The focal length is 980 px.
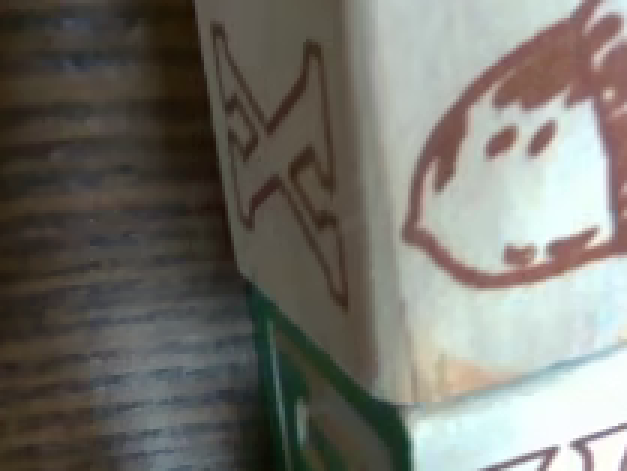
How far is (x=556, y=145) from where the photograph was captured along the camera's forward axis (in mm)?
62

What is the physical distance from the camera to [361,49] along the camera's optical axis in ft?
0.183

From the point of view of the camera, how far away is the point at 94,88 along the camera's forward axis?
79 millimetres

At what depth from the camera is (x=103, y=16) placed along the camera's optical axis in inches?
3.07

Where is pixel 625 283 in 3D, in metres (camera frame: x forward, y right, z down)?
(0.068, 0.019, 0.003)

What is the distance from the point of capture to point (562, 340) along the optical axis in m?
0.067

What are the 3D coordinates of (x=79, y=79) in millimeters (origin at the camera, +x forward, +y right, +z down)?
(79, -19, -13)

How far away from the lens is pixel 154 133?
83 mm

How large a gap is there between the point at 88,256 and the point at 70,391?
0.043 ft

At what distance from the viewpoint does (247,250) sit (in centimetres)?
8.4

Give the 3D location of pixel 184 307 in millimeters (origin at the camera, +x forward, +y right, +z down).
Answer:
(89, -12, 7)

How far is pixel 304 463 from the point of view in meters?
0.088

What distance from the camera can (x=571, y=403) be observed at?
0.069 metres
